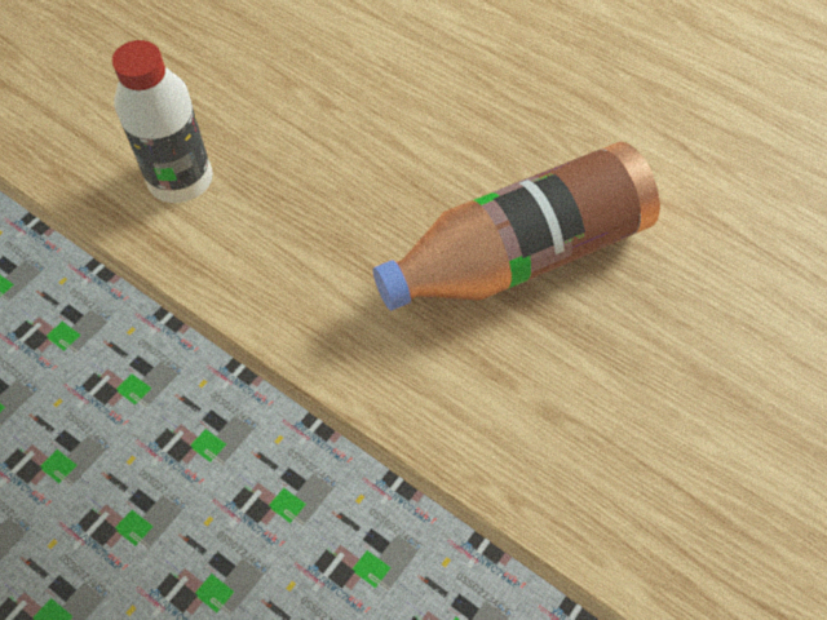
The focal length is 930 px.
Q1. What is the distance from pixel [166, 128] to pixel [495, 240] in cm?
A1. 22.4

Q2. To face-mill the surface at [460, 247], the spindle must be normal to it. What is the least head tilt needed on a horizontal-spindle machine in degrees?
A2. 59

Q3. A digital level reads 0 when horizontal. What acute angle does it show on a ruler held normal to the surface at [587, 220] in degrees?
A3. 44

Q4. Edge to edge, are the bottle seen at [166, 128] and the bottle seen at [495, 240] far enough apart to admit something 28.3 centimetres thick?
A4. No.

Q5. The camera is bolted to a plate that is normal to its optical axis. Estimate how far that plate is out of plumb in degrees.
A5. 61

